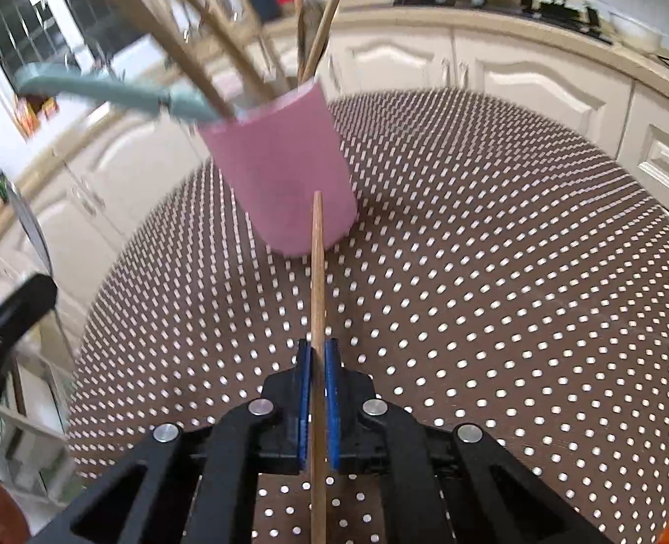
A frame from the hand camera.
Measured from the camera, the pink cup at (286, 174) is 17 centimetres away.
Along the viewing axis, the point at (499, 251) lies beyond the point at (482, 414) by 5 centimetres.
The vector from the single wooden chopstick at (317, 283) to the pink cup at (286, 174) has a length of 7 centimetres.
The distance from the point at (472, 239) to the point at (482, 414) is 11 centimetres.
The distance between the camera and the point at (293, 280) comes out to 20 centimetres.
